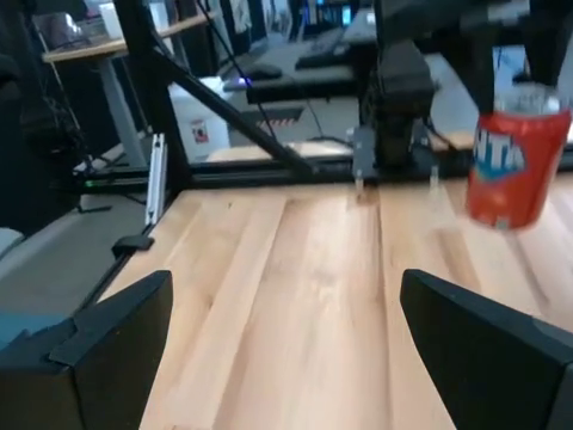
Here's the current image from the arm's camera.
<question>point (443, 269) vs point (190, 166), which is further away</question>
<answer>point (190, 166)</answer>
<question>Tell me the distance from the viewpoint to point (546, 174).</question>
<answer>332 mm</answer>
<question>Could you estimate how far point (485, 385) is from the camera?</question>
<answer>77 mm</answer>
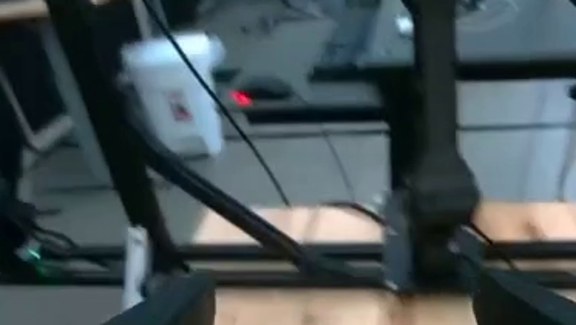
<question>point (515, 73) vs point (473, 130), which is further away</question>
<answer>point (473, 130)</answer>
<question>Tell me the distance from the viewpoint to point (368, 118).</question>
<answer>1002 mm</answer>
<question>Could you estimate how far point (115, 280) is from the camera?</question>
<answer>703 mm</answer>
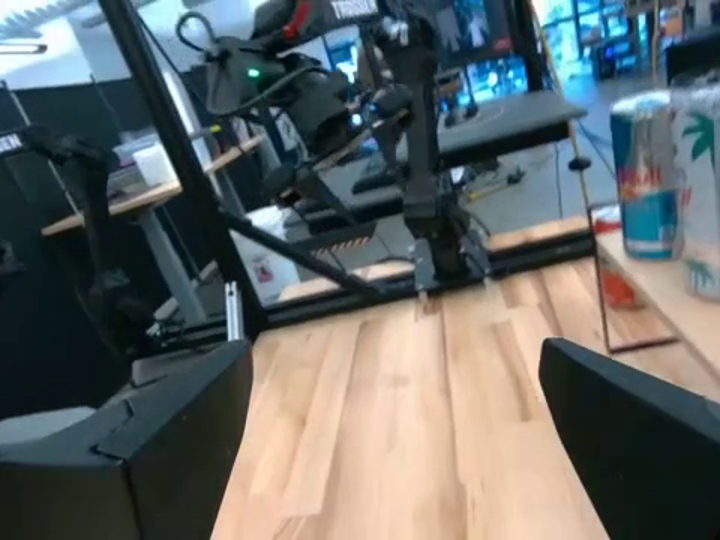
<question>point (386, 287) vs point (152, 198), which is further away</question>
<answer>point (152, 198)</answer>
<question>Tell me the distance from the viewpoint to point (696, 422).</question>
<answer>67 mm</answer>
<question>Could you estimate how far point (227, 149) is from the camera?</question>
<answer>3243 mm</answer>
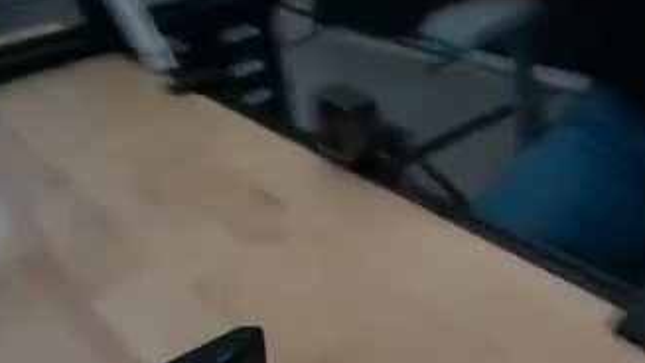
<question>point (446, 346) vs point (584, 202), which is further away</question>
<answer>point (584, 202)</answer>
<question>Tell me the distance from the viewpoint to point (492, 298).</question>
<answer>335 mm</answer>
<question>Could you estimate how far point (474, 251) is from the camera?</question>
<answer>373 mm</answer>
